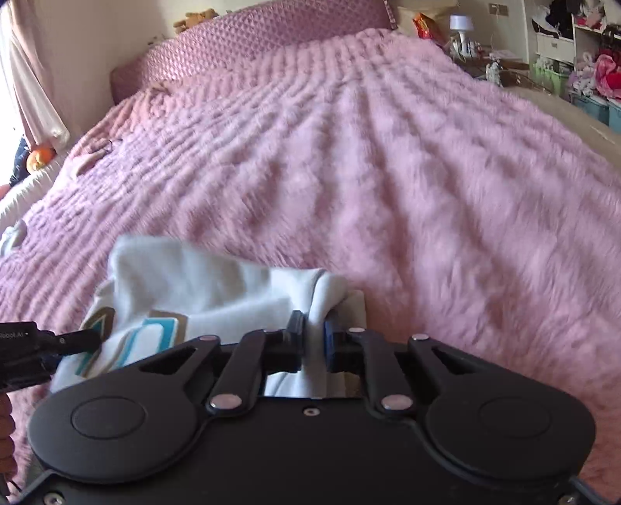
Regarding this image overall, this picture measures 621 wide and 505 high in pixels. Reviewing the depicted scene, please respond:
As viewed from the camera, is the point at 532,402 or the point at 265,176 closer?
the point at 532,402

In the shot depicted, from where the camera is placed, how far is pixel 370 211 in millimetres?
229

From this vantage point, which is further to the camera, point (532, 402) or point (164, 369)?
point (164, 369)

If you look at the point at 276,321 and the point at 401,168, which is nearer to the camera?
the point at 276,321

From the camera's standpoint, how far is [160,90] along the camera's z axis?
4.624ft

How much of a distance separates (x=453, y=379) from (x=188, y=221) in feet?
0.986

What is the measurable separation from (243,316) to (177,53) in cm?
201.7

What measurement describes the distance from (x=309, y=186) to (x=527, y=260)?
0.215 m

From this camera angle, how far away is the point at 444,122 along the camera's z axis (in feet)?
1.126

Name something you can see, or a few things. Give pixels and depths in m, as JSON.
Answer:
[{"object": "fluffy pink blanket", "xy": [388, 163], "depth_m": 0.289}, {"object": "small white garment", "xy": [186, 295], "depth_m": 0.206}]

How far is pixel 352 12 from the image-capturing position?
125.2cm

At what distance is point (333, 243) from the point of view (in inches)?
8.60

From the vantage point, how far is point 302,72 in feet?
3.663

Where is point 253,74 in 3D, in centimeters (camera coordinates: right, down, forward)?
(-28.5, -86.3, 119.2)

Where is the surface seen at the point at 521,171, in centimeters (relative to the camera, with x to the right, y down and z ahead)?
(20.0, -7.7, 21.4)

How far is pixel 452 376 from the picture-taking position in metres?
0.062

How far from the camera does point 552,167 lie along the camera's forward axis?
21.0cm

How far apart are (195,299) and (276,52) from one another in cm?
163.8
